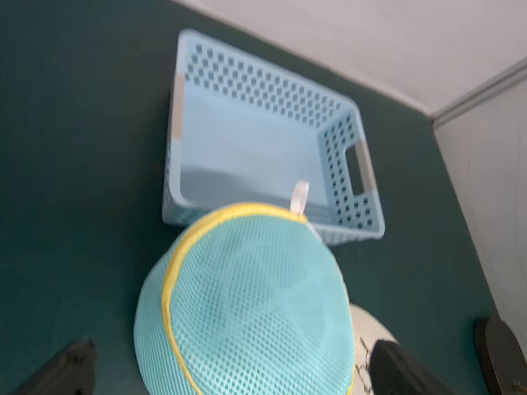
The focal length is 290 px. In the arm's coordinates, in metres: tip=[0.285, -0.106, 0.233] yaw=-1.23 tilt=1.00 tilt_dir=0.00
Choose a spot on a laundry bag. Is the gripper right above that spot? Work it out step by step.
Laundry bag: at (245, 332)
Where the gripper would land: (123, 347)
Error right in the image ~ 0.042 m
Error up in the image ~ 0.008 m
Image right, in the arm's axes = (cos(yaw), sin(yaw)) = (cos(-1.23), sin(-1.23)) = (0.334, -0.942)
Image up, in the arm's axes = (-sin(yaw), cos(yaw)) = (0.942, 0.334)
Move = error right * image right + error up * image up = 0.042 * (0.334, -0.942) + 0.008 * (0.942, 0.334) = (0.022, -0.037) m
New position = tip + move = (0.285, -0.106) + (0.022, -0.037) = (0.307, -0.143) m
Distance to move = sqrt(0.022**2 + (-0.037)**2) = 0.043 m
Lined up (within 0.02 m)? 0.043 >= 0.02, so no
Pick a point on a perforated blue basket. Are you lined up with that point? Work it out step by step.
Perforated blue basket: at (262, 130)
Where the gripper would land: (123, 347)
Error right in the image ~ 0.170 m
Error up in the image ~ 0.291 m
Image right, in the arm's axes = (cos(yaw), sin(yaw)) = (cos(-1.23), sin(-1.23)) = (0.334, -0.942)
Image up, in the arm's axes = (-sin(yaw), cos(yaw)) = (0.942, 0.334)
Move = error right * image right + error up * image up = 0.170 * (0.334, -0.942) + 0.291 * (0.942, 0.334) = (0.331, -0.063) m
New position = tip + move = (0.285, -0.106) + (0.331, -0.063) = (0.616, -0.169) m
Distance to move = sqrt(0.331**2 + (-0.063)**2) = 0.337 m
Lined up (within 0.02 m)? 0.337 >= 0.02, so no
